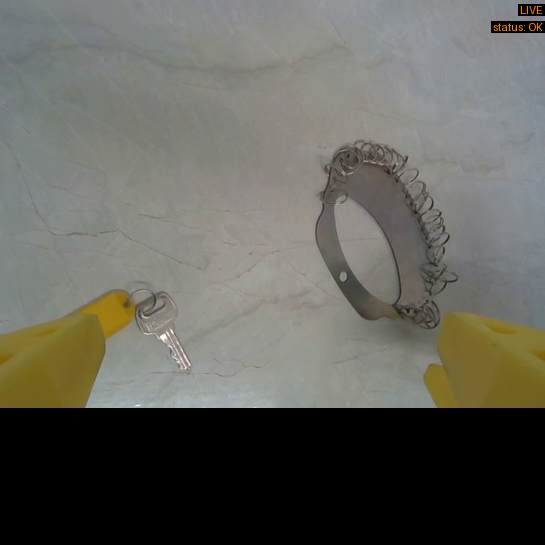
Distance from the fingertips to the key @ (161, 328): 5.7 inches.
